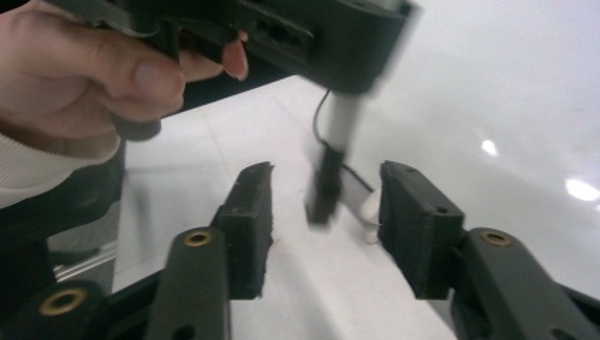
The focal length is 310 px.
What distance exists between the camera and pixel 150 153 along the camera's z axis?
363 millimetres

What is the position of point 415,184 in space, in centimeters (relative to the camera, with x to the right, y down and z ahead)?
(3.2, 0.4, 8.5)

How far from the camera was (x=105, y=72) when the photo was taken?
0.107 meters

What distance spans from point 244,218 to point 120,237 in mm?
241

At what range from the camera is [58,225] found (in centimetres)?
28.6

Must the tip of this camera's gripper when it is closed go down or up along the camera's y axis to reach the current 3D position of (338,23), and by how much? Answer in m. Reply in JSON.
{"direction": "up", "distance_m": 0.044}

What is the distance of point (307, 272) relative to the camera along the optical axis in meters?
0.202

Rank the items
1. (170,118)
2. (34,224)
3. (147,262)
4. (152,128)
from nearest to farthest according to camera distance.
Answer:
(152,128) < (147,262) < (34,224) < (170,118)

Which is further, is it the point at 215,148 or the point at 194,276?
the point at 215,148

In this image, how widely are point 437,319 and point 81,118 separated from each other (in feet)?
0.704

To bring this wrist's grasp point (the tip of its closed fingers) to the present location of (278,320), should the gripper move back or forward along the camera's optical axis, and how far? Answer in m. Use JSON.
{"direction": "forward", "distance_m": 0.068}

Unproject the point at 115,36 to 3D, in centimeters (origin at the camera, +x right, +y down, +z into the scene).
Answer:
(-6.3, -4.6, 10.5)

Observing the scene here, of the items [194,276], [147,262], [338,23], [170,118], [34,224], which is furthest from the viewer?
[170,118]

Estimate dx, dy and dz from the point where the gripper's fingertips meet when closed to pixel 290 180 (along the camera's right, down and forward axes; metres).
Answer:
(-0.017, 0.003, 0.167)

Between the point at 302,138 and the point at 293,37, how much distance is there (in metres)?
0.247

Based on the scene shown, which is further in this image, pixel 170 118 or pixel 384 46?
pixel 170 118

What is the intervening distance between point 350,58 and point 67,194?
312 mm

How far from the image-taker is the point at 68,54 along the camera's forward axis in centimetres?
10.8

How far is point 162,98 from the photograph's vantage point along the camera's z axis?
112 mm

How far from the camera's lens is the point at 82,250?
4.822 feet

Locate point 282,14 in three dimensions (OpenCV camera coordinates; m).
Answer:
(-0.005, -0.042, 0.084)

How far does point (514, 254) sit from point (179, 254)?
69 millimetres

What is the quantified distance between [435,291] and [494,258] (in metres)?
0.019

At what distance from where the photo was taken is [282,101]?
0.413 meters

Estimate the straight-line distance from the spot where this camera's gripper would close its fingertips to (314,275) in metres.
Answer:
0.107

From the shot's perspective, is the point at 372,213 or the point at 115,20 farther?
the point at 372,213

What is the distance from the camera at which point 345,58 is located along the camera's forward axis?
0.270 feet
